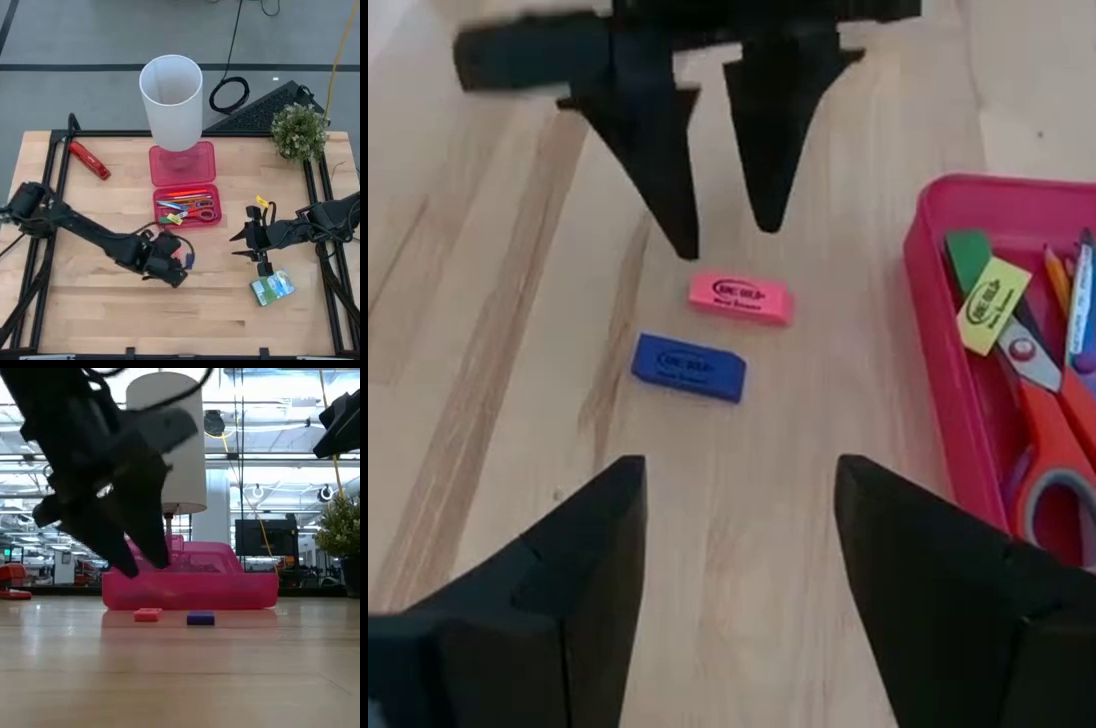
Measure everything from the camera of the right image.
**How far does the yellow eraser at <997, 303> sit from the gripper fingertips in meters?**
The gap is 0.239 metres.

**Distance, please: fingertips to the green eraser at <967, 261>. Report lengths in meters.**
Around 0.260 metres to the green eraser at <967, 261>.

